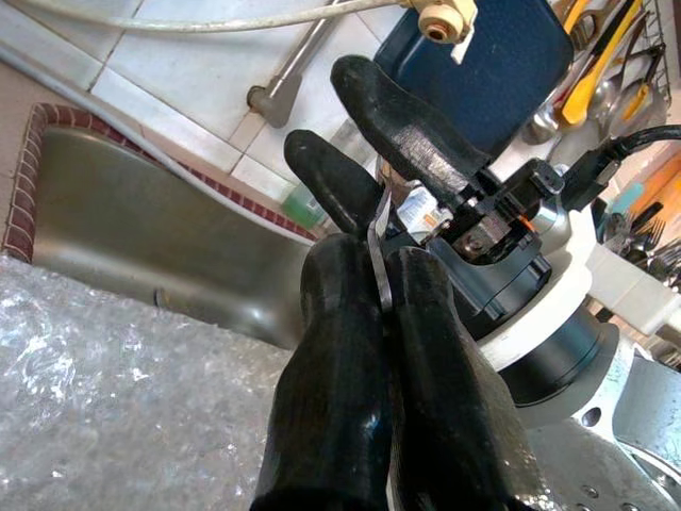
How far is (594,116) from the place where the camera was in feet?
2.726

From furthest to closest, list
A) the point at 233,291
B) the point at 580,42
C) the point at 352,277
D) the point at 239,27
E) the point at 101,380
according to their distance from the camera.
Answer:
the point at 580,42 → the point at 233,291 → the point at 239,27 → the point at 101,380 → the point at 352,277

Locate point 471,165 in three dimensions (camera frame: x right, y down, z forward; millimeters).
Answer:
(44, -32, 145)

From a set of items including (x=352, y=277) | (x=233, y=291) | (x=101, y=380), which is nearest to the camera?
(x=352, y=277)

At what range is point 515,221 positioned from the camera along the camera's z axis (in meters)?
0.152

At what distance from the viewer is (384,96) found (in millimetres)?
145

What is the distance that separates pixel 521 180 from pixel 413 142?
1.55 inches

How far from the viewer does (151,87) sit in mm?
487

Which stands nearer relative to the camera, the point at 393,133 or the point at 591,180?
the point at 393,133

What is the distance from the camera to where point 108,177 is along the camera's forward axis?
432 mm

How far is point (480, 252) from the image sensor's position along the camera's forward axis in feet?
0.485

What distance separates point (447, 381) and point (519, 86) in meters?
0.704

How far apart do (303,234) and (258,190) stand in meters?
0.098

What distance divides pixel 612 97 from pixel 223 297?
32.14 inches

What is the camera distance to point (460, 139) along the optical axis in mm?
147

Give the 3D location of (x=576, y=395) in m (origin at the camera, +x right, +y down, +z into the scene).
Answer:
(0.078, 0.046, 0.143)

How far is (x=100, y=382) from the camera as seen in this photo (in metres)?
0.137

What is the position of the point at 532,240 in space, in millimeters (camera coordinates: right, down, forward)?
(64, -6, 144)

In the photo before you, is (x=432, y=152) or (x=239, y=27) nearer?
(x=432, y=152)

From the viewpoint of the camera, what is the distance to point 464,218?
0.499 ft

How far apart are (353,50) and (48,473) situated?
0.587 metres

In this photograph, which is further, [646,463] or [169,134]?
[169,134]

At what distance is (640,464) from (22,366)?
192mm
